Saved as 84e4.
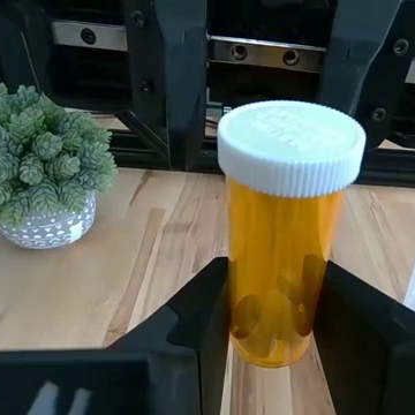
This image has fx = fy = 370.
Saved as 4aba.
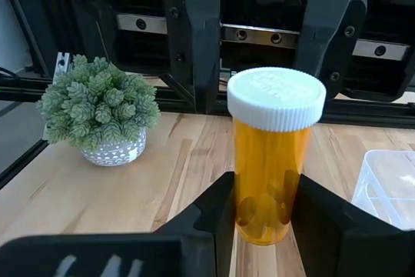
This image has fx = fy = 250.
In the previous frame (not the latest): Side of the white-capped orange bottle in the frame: right.
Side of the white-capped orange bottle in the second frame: right.
